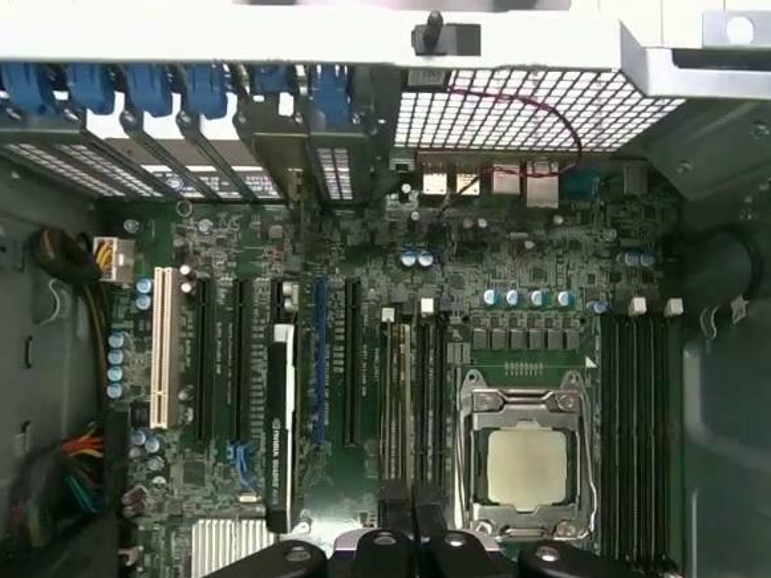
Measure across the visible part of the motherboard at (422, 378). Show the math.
Real size ≈ 30.8 cm
Endpoints: (112, 404), (665, 358)
Size in pixels = √((665 - 112)² + (404 - 358)²) = 555 px
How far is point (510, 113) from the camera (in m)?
0.22
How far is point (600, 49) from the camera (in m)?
0.15
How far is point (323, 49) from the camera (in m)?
0.15
